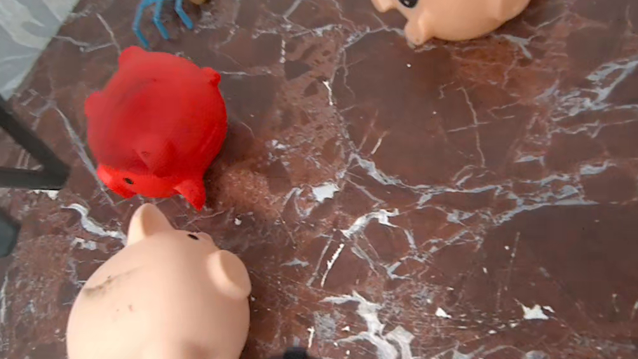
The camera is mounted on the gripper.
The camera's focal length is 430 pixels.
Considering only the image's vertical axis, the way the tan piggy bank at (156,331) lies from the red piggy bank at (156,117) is down.
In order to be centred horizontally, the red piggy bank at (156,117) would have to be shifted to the right.
